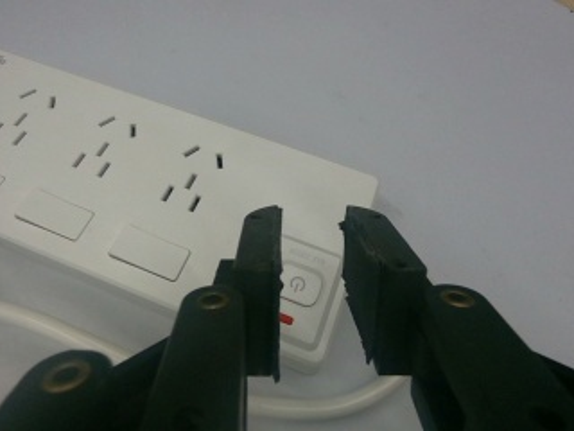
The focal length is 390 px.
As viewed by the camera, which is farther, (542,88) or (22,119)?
(542,88)

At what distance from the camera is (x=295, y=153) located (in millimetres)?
176

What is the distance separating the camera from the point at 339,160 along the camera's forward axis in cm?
20.5

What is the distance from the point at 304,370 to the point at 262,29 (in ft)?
0.672

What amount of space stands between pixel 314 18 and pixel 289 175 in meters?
0.140

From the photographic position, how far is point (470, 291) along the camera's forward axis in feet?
0.249

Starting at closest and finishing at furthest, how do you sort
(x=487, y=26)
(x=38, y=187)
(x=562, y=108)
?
(x=38, y=187) → (x=562, y=108) → (x=487, y=26)

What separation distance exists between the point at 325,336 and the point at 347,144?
0.109 m

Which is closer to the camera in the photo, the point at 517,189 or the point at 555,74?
the point at 517,189

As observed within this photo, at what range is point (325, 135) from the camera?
0.212m

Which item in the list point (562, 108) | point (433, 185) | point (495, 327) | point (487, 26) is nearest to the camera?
point (495, 327)

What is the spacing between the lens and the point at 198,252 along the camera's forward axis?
0.152 meters

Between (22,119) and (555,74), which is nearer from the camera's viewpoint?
(22,119)

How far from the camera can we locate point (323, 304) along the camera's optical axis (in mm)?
143

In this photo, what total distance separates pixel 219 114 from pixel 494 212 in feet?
0.498

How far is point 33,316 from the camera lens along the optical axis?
13.4cm

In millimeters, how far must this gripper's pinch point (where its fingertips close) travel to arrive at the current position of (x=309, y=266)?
40

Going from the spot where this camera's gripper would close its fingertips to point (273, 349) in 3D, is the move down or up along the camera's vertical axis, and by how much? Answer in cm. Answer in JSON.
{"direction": "down", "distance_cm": 2.1}

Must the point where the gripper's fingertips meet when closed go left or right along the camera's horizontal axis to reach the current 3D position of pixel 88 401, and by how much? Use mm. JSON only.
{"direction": "left", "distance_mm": 35}

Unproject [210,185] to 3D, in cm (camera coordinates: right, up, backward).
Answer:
(-3.3, 1.3, -16.6)

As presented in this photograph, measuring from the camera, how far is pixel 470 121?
0.221 metres

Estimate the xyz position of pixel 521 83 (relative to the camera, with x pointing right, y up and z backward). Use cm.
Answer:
(14.1, 8.0, -23.6)

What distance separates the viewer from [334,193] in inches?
6.61

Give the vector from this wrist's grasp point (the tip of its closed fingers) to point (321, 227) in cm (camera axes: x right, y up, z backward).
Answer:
(0.8, 0.2, -4.7)

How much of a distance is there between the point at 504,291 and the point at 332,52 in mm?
165

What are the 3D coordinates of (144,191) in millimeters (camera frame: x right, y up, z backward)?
(-60, 10, -164)

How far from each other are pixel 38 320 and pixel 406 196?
0.166 m
